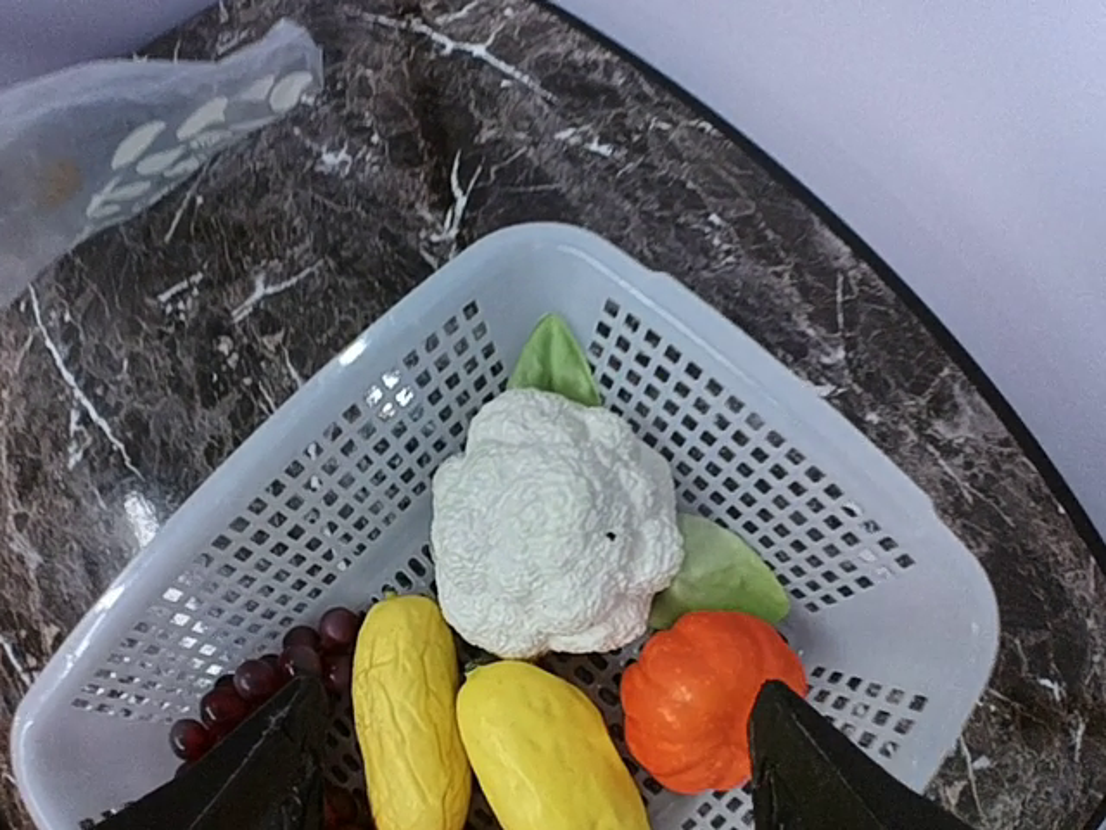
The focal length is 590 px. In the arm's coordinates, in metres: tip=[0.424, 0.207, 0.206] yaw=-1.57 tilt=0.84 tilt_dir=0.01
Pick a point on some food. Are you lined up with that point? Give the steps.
Food: at (550, 770)
Spot straight below the gripper: (541, 678)
Offset right in the image ≈ 0.003 m
Offset up in the image ≈ -0.037 m
Image right, in the arm's axes = (cos(yaw), sin(yaw)) = (cos(-1.57), sin(-1.57)) = (0.001, -1.000)
Image up, in the arm's axes = (-sin(yaw), cos(yaw)) = (1.000, 0.001)
Move = offset right * image right + offset up * image up = 0.003 * (0.001, -1.000) + (-0.037) * (1.000, 0.001) = (-0.037, -0.003) m
Goal = tip + move = (0.424, 0.207) + (-0.037, -0.003) = (0.387, 0.204) m
Distance to move = sqrt((-0.037)^2 + (-0.003)^2) = 0.037 m
Lined up (within 0.02 m)? 0.037 >= 0.02, so no
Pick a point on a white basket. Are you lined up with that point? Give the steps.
White basket: at (308, 523)
Spot straight below the gripper: (541, 678)
Offset right in the image ≈ -0.098 m
Offset up in the image ≈ 0.060 m
Image right, in the arm's axes = (cos(yaw), sin(yaw)) = (cos(-1.57), sin(-1.57)) = (0.001, -1.000)
Image up, in the arm's axes = (-sin(yaw), cos(yaw)) = (1.000, 0.001)
Move = offset right * image right + offset up * image up = -0.098 * (0.001, -1.000) + 0.060 * (1.000, 0.001) = (0.060, 0.098) m
Goal = tip + move = (0.424, 0.207) + (0.060, 0.098) = (0.484, 0.305) m
Distance to move = sqrt(0.060^2 + 0.098^2) = 0.115 m
Lined up (within 0.02 m)? 0.115 >= 0.02, so no
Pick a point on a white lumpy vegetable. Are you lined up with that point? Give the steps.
White lumpy vegetable: at (555, 535)
Spot straight below the gripper: (541, 678)
Offset right in the image ≈ 0.005 m
Offset up in the image ≈ 0.053 m
Image right, in the arm's axes = (cos(yaw), sin(yaw)) = (cos(-1.57), sin(-1.57)) = (0.001, -1.000)
Image up, in the arm's axes = (-sin(yaw), cos(yaw)) = (1.000, 0.001)
Move = offset right * image right + offset up * image up = 0.005 * (0.001, -1.000) + 0.053 * (1.000, 0.001) = (0.053, -0.005) m
Goal = tip + move = (0.424, 0.207) + (0.053, -0.005) = (0.477, 0.202) m
Distance to move = sqrt(0.053^2 + (-0.005)^2) = 0.053 m
Lined up (within 0.02 m)? 0.053 >= 0.02, so no
